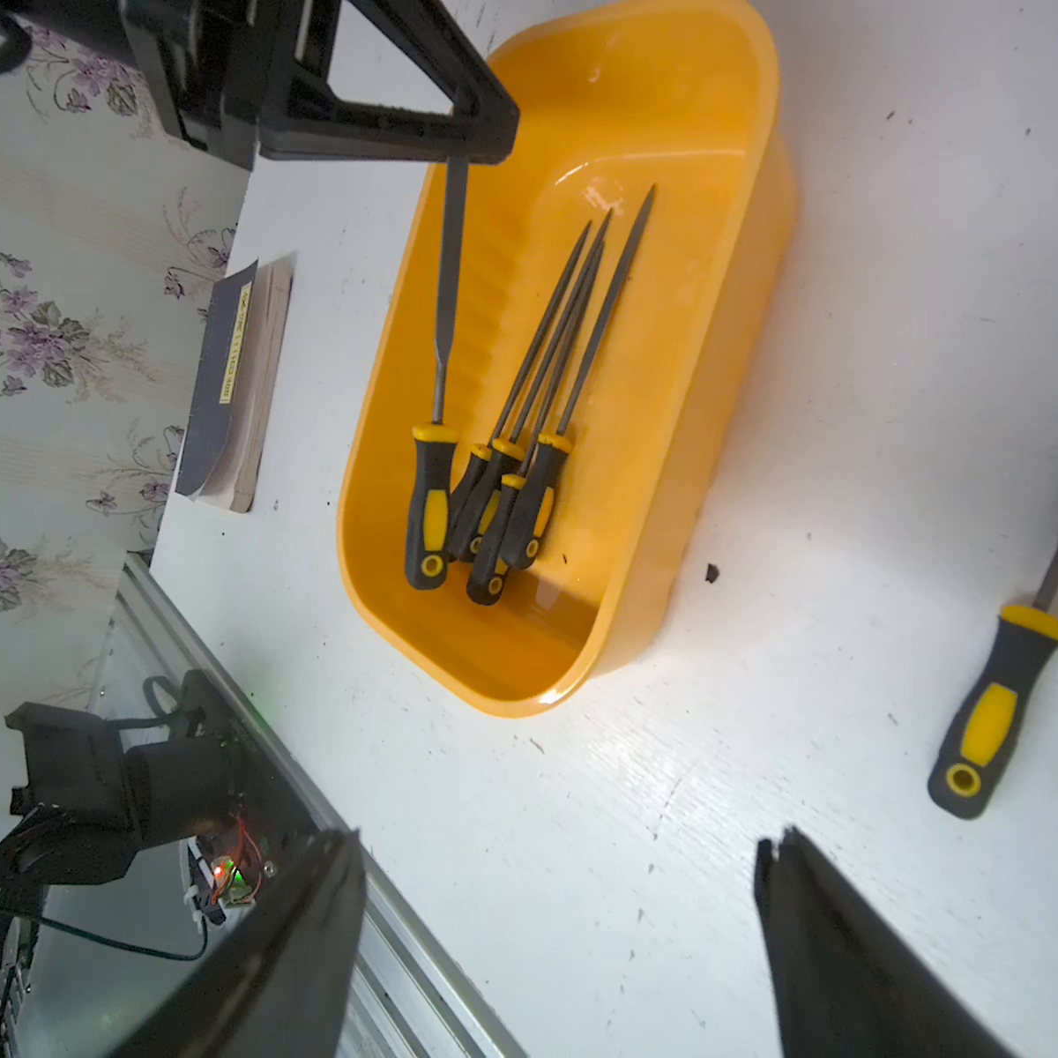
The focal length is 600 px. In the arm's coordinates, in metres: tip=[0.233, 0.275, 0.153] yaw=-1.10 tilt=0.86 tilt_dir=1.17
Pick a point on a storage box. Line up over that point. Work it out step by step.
Storage box: pixel (727, 349)
Where the gripper would land: (796, 734)
Offset right in the picture ≈ -0.006 m
Offset up in the picture ≈ 0.123 m
Picture right, in the arm's axes = (cos(yaw), sin(yaw)) = (cos(-1.10), sin(-1.10)) = (0.454, -0.891)
Picture up, in the arm's axes = (-sin(yaw), cos(yaw)) = (0.891, 0.454)
Move = offset right × picture right + offset up × picture up = -0.006 × (0.454, -0.891) + 0.123 × (0.891, 0.454) = (0.107, 0.061) m
New position = tip + move = (0.233, 0.275) + (0.107, 0.061) = (0.340, 0.336) m
Distance to move = √(0.107² + 0.061²) = 0.123 m
Lined up before moving (within 0.02 m)? 0.123 ≥ 0.02, so no
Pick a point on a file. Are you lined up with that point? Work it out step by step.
File: pixel (449, 275)
Where the gripper would land: (796, 734)
Offset right in the picture ≈ -0.095 m
Offset up in the picture ≈ 0.157 m
Picture right, in the arm's axes = (cos(yaw), sin(yaw)) = (cos(-1.10), sin(-1.10)) = (0.454, -0.891)
Picture up, in the arm's axes = (-sin(yaw), cos(yaw)) = (0.891, 0.454)
Move = offset right × picture right + offset up × picture up = -0.095 × (0.454, -0.891) + 0.157 × (0.891, 0.454) = (0.097, 0.156) m
New position = tip + move = (0.233, 0.275) + (0.097, 0.156) = (0.330, 0.431) m
Distance to move = √(0.097² + 0.156²) = 0.184 m
Lined up (within 0.02 m)? 0.184 ≥ 0.02, so no
